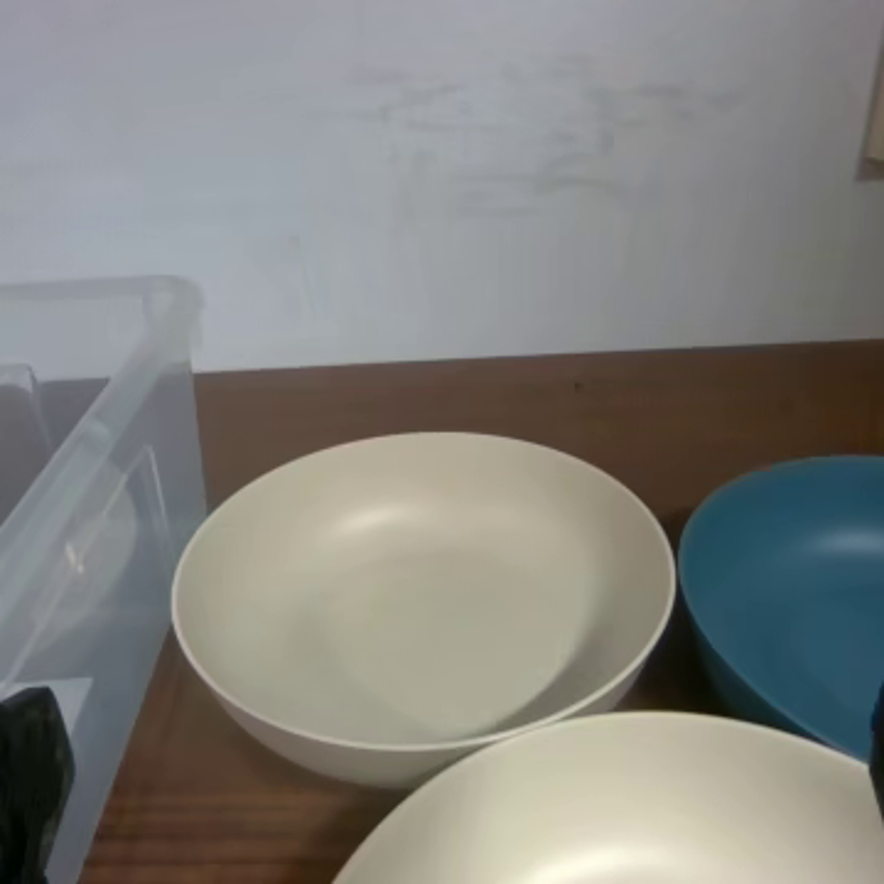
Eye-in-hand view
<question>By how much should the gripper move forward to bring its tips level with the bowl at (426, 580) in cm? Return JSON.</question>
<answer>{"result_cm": 25.3}</answer>
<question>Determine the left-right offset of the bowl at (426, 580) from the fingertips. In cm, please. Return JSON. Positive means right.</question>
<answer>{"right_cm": -1.3}</answer>
